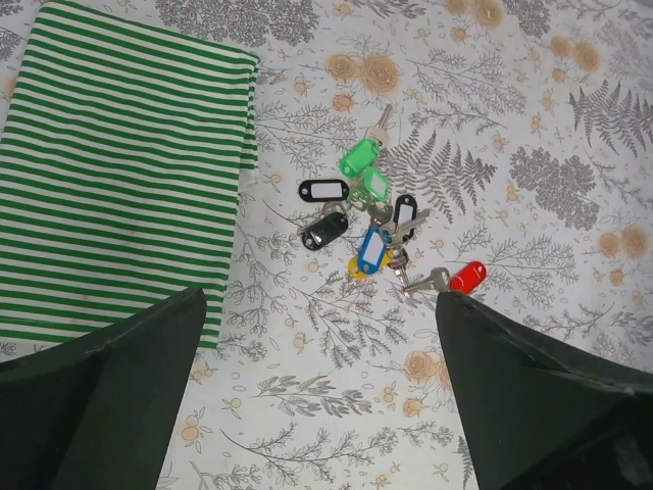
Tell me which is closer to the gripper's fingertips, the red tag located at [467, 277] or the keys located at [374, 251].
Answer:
keys
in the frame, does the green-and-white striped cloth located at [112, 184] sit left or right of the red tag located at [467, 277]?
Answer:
left
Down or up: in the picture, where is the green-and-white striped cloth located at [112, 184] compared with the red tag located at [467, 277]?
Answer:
up
